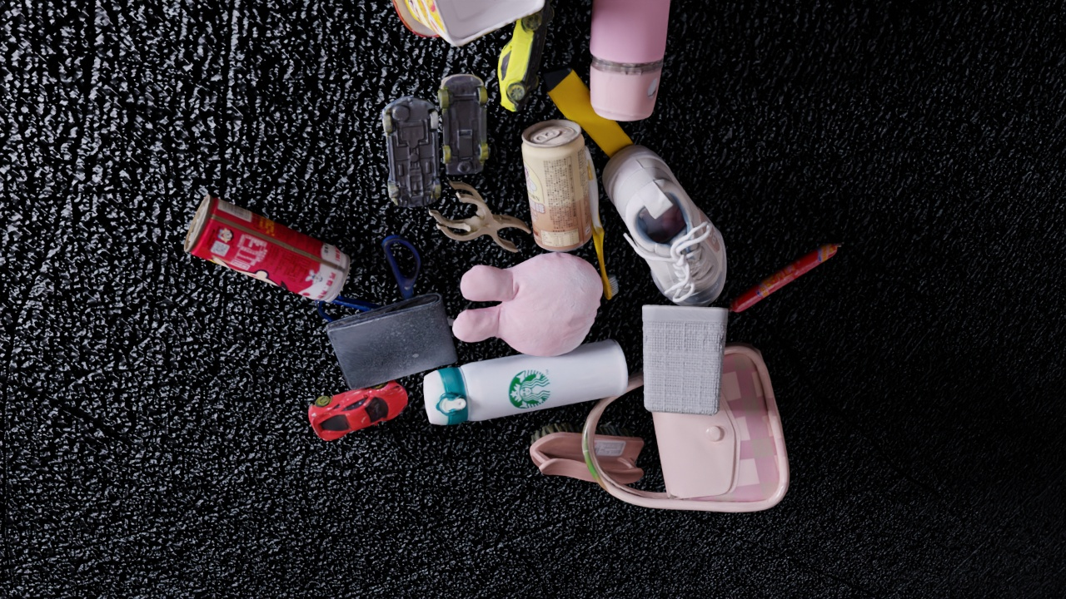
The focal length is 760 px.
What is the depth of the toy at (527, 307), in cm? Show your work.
Edge pixels: (461, 293), (602, 293)
Real size across the view ~ 14.8 cm
Size in the image = 602 - 461 = 141 px
Distance = focal length * real size / size in the image = 760 * 14.8 / 141 = 79.8 cm
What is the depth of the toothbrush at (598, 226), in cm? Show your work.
Edge pixels: (584, 148), (612, 297)
Real size across the view ~ 15.8 cm
Size in the image = sqrt((612 - 584)**2 + (297 - 148)**2) = 152 px
Distance = focal length * real size / size in the image = 760 * 15.8 / 152 = 79.0 cm
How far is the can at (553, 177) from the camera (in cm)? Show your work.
Edge pixels: (551, 119), (568, 251)
Real size across the view ~ 12.7 cm
Size in the image = sqrt((568 - 551)**2 + (251 - 119)**2) = 133 px
Distance = focal length * real size / size in the image = 760 * 12.7 / 133 = 72.6 cm
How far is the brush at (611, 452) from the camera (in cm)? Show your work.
Edge pixels: (529, 448), (638, 456)
Real size across the view ~ 13.5 cm
Size in the image = sqrt((638 - 529)**2 + (456 - 448)**2) = 109 px
Distance = focal length * real size / size in the image = 760 * 13.5 / 109 = 94.1 cm
